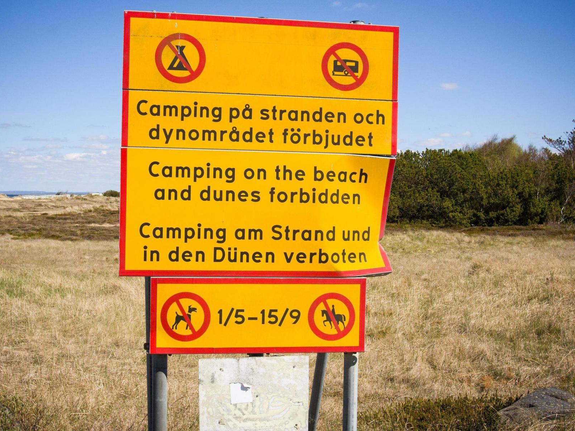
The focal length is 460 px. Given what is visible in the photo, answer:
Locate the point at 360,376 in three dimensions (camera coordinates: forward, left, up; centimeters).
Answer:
(563, -88, -195)

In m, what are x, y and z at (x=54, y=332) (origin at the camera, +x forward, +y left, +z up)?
(7.02, 3.60, -1.81)

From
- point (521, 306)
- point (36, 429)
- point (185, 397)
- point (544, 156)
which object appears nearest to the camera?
point (36, 429)

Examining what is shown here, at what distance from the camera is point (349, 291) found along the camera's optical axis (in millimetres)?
2591

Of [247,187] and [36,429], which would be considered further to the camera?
[36,429]

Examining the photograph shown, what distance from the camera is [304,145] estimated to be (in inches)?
99.7

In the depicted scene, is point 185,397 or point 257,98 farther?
point 185,397

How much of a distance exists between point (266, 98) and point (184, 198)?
70 centimetres

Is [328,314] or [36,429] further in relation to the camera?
[36,429]

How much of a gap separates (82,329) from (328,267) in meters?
6.14

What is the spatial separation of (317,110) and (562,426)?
2945 mm

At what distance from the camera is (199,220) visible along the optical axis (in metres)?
2.47

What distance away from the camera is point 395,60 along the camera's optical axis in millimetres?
2605

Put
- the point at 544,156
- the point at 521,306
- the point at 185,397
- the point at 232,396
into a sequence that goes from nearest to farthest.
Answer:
the point at 232,396
the point at 185,397
the point at 521,306
the point at 544,156

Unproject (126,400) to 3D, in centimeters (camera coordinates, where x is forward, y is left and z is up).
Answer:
(449, 158, -182)

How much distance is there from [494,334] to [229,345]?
236 inches

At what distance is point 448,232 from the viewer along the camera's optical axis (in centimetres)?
3751

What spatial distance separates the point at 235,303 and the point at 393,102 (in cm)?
141

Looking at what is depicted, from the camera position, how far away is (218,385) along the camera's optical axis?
2415 millimetres

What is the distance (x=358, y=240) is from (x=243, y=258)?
0.65 meters

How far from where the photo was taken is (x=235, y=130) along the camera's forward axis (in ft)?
8.16

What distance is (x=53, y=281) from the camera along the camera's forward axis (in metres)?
10.8

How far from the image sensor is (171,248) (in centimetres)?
245
